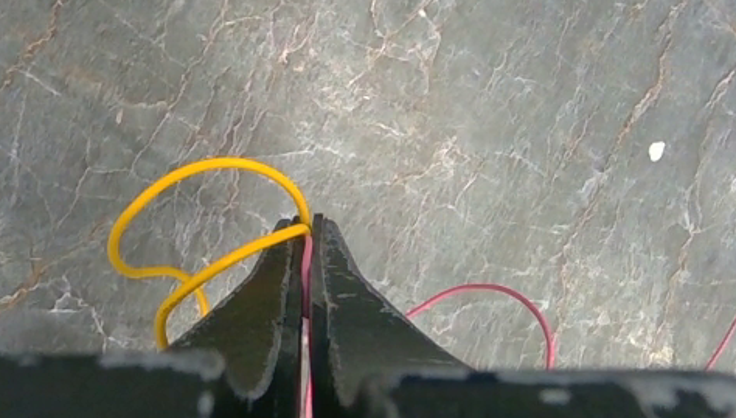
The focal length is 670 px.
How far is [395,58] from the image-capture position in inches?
7.58

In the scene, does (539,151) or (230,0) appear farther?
(539,151)

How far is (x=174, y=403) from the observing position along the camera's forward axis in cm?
3.3

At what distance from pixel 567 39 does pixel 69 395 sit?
208mm

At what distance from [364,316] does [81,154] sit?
105mm

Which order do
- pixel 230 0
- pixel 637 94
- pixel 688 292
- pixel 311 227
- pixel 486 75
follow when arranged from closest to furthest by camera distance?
pixel 311 227
pixel 230 0
pixel 486 75
pixel 637 94
pixel 688 292

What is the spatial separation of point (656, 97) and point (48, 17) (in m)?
0.193

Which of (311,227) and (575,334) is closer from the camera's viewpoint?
(311,227)

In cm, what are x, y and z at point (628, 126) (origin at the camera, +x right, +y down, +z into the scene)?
(8.7, -2.8, 23.1)

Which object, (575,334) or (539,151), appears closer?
(539,151)

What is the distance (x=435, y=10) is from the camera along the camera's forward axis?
0.194 meters

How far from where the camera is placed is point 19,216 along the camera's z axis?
0.161m

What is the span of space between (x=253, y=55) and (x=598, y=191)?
126mm

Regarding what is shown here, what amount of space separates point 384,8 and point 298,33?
0.088ft

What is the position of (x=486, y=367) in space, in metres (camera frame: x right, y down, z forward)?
(0.038, 0.051, 0.228)

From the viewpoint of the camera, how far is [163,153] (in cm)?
17.2

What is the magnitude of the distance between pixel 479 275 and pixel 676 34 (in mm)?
108

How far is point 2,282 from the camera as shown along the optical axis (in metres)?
0.163

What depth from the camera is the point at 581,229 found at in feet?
0.761

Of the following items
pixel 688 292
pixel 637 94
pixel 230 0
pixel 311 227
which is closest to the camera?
pixel 311 227

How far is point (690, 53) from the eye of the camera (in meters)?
0.236

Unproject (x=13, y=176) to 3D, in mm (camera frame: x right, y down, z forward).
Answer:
(-88, -8, 158)

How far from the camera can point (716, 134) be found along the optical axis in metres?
0.248
